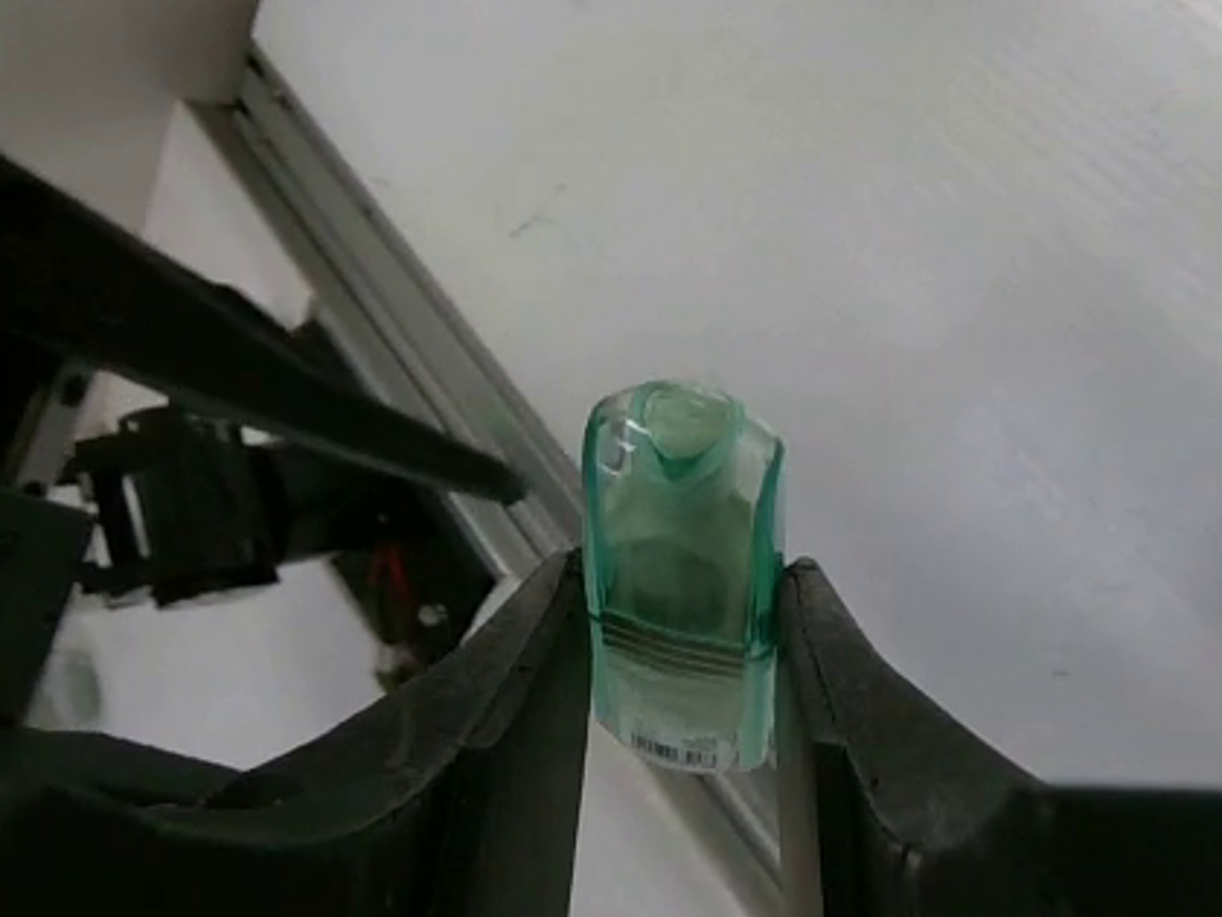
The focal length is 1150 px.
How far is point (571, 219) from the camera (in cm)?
48.0
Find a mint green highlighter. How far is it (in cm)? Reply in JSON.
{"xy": [682, 473], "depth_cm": 12.1}
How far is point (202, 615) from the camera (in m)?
0.773
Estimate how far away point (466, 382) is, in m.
0.545
